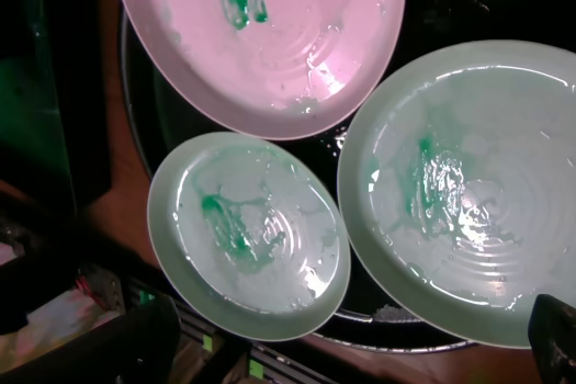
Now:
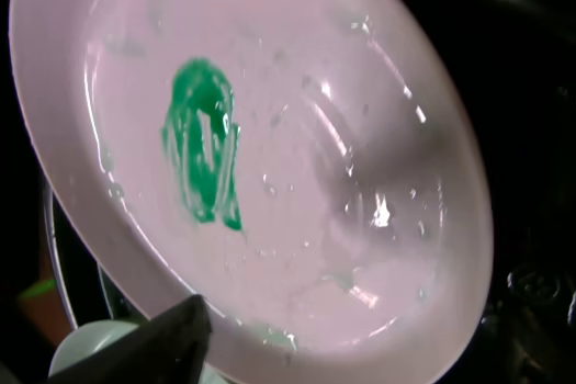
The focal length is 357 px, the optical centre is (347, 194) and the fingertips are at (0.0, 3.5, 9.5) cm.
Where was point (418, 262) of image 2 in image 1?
out of view
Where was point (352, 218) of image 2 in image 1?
out of view
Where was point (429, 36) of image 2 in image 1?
out of view
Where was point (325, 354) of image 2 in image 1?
[337, 93]
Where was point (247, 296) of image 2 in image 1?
[277, 81]
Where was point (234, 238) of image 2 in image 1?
[262, 28]
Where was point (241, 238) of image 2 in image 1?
[267, 28]
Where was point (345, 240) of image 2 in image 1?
out of view
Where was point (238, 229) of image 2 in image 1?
[264, 21]
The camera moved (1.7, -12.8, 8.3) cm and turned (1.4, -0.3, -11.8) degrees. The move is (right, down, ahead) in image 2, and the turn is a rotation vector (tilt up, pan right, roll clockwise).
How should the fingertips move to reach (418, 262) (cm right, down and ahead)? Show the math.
In image 1: out of view, so can't triangulate
Depth by eye ≈ 11.5 cm
Right of the camera = (x - centre x) * depth / focal length = (418 - 347) * 11.5 / 357 = 2.3 cm
Down from the camera = (y - centre y) * depth / focal length = (262 - 194) * 11.5 / 357 = 2.2 cm
From the fingertips = (right, down, depth) - fingertips = (2.3, 2.2, 11.5) - (0.0, 3.5, 9.5) = (2.3, -1.3, 2.0) cm
Between the fingers? no
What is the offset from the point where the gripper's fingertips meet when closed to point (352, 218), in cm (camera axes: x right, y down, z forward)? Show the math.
In image 1: out of view, so can't triangulate
Depth by eye ≈ 12.1 cm
Right of the camera = (x - centre x) * depth / focal length = (352 - 347) * 12.1 / 357 = 0.2 cm
Down from the camera = (y - centre y) * depth / focal length = (218 - 194) * 12.1 / 357 = 0.8 cm
From the fingertips = (right, down, depth) - fingertips = (0.2, 0.8, 12.1) - (0.0, 3.5, 9.5) = (0.2, -2.7, 2.6) cm
Between the fingers? no
